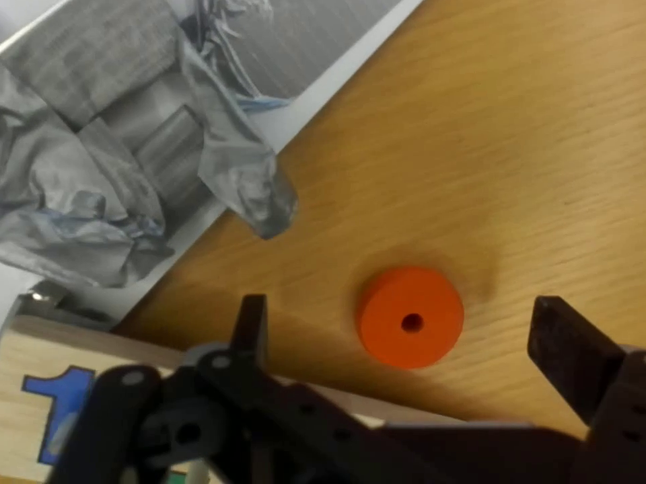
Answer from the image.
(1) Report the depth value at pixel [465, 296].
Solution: 0.179 meters
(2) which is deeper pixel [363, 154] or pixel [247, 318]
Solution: pixel [363, 154]
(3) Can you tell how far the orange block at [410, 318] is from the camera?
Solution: 0.172 meters
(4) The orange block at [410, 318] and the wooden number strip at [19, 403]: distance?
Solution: 0.129 meters
